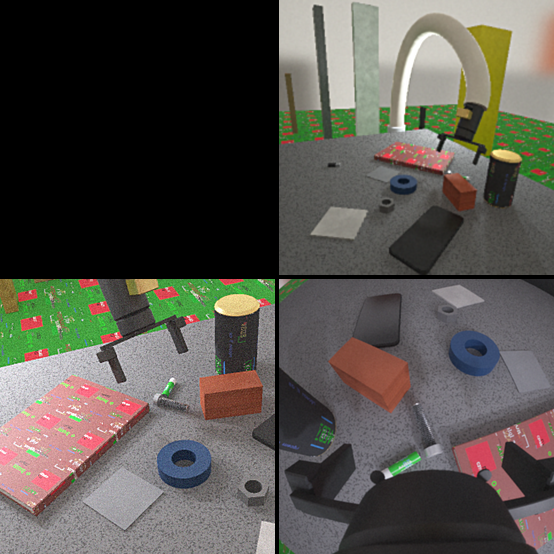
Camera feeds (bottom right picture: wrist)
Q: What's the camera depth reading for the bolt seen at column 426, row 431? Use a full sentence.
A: Measured from the camera, the bolt seen at column 426, row 431 is 164 mm away.
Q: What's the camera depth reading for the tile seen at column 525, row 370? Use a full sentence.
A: Measured from the camera, the tile seen at column 525, row 370 is 200 mm away.
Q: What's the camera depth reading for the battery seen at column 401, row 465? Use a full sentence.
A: Measured from the camera, the battery seen at column 401, row 465 is 156 mm away.
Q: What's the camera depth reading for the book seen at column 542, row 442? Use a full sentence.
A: Measured from the camera, the book seen at column 542, row 442 is 151 mm away.
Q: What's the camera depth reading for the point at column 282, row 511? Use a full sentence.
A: Measured from the camera, the point at column 282, row 511 is 145 mm away.
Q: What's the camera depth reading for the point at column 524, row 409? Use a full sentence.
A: Measured from the camera, the point at column 524, row 409 is 182 mm away.
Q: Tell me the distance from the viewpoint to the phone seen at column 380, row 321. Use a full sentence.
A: In this image, the depth of the phone seen at column 380, row 321 is roughly 230 mm.
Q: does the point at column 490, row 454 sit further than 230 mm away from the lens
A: no
